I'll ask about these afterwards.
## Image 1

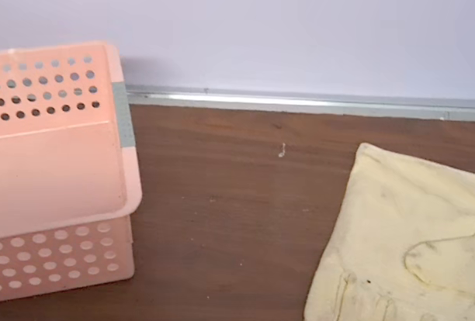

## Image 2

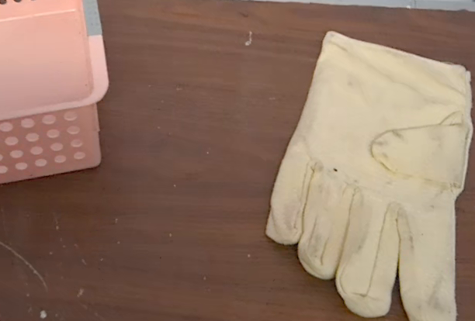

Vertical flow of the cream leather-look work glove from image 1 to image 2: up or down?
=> up
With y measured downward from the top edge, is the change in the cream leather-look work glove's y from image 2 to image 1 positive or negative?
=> positive
